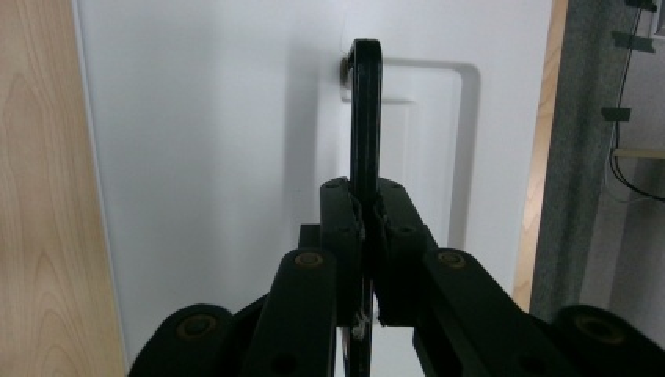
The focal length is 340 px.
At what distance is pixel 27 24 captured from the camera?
22.8 centimetres

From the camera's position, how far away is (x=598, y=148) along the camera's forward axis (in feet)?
3.870

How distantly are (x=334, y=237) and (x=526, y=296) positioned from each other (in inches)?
15.89

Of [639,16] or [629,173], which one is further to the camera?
[629,173]

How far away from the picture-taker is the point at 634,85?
117.6cm

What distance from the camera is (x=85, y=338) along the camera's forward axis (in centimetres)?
27.0

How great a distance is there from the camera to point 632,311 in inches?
54.88

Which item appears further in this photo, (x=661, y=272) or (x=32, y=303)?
(x=661, y=272)

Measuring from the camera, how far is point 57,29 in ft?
0.761

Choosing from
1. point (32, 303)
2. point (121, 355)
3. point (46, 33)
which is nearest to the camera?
point (46, 33)

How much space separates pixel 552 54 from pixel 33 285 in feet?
1.636

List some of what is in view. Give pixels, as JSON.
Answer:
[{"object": "black carry handle", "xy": [364, 110]}]

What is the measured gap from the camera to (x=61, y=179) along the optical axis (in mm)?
248

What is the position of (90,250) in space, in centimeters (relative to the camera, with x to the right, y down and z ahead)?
(-18.6, 4.8, 26.0)

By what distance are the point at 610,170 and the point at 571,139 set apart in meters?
0.233

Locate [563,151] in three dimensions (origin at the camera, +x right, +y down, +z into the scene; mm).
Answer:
(780, -122, 1137)

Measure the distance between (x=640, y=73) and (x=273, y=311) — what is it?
1608 millimetres

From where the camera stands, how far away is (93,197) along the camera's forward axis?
10.04 inches
